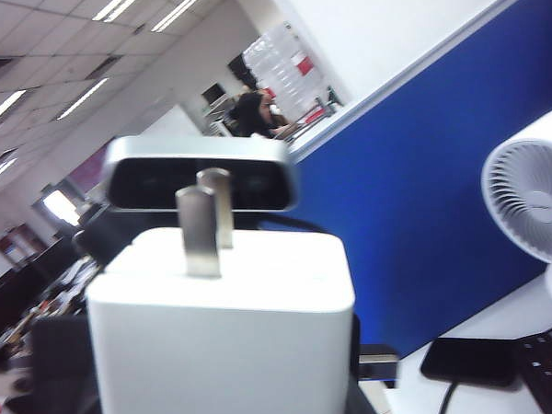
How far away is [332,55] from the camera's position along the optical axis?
169.2cm

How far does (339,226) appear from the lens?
68.7cm

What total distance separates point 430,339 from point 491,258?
0.176 m

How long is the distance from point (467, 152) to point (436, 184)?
2.61 inches

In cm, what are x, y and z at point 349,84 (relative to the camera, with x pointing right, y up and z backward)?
(30.0, 50.5, -172.8)

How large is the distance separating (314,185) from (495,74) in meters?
0.310

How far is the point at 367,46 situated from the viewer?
65.78 inches

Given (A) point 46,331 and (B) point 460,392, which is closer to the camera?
(A) point 46,331

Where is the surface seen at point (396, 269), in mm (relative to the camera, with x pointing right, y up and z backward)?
(203, -105, -708)

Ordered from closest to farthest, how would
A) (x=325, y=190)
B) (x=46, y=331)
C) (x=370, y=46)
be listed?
(x=46, y=331), (x=325, y=190), (x=370, y=46)

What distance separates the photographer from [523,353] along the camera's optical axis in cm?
55.6

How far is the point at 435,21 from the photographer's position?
1.630 meters

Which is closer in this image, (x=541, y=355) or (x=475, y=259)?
(x=541, y=355)

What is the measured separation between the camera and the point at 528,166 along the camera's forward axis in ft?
1.735

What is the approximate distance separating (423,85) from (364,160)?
13.8 cm

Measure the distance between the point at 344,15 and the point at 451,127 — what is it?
1.172 meters

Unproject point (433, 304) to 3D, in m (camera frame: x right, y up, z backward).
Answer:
(0.274, -0.170, -0.729)

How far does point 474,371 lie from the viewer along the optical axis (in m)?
0.592

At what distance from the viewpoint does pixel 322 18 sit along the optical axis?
1645 mm

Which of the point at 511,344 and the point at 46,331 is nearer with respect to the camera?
the point at 46,331

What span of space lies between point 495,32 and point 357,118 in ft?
0.741

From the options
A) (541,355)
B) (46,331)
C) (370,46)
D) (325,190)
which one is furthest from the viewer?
(370,46)

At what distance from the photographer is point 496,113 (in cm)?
63.6
